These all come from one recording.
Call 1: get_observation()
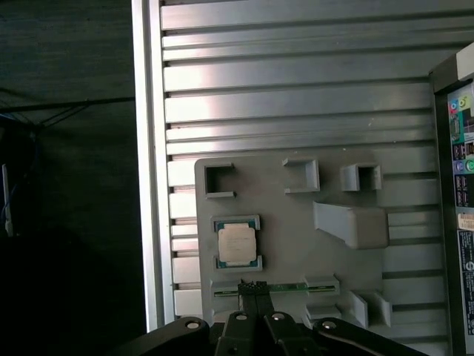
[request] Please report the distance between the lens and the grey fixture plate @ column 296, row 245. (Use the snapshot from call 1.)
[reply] 35.4 cm
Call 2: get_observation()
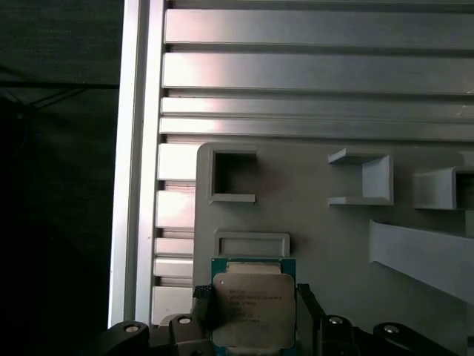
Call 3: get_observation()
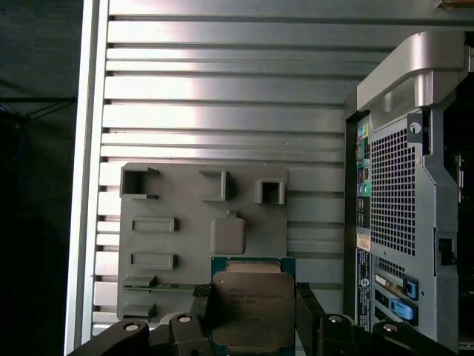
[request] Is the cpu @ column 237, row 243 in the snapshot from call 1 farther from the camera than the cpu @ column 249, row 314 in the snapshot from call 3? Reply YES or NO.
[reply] YES
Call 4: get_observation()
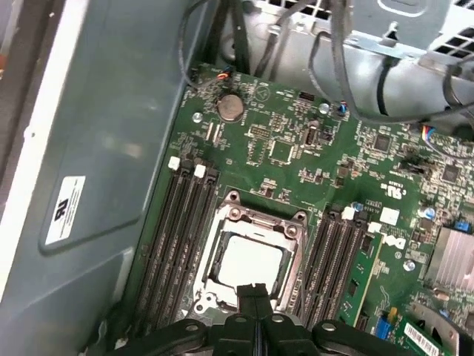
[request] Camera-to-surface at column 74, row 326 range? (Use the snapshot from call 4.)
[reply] 17.7 cm
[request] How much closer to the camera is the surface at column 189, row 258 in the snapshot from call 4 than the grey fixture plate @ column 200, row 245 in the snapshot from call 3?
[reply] 14.7 cm
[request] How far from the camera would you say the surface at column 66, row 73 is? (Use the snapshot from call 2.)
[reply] 114.2 cm
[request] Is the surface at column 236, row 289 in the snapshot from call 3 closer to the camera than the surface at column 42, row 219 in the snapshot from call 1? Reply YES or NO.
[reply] YES
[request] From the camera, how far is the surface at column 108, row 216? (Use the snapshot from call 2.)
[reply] 109.0 cm
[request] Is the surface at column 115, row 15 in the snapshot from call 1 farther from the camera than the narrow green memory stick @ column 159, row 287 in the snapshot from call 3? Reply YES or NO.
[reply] YES
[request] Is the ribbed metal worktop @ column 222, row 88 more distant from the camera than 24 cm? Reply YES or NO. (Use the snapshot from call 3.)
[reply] YES
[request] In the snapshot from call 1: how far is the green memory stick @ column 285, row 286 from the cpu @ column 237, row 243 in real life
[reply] 7.6 cm
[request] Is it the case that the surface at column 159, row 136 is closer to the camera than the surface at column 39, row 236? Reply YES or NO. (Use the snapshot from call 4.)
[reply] NO
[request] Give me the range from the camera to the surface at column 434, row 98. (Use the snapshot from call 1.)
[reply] 34.3 cm
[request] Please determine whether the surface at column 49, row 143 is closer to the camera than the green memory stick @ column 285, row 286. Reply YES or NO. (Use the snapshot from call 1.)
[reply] NO
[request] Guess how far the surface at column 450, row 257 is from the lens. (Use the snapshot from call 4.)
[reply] 21.7 cm
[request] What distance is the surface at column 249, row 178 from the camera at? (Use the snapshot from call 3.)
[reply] 38.7 cm
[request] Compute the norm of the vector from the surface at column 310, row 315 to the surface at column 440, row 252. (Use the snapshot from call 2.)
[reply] 8.5 cm
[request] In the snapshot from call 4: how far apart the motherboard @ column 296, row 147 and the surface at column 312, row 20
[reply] 10.8 cm
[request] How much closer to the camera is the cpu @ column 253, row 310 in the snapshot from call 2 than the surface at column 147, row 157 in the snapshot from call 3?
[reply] 24.9 cm
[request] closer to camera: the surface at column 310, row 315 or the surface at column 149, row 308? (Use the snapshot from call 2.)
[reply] the surface at column 310, row 315
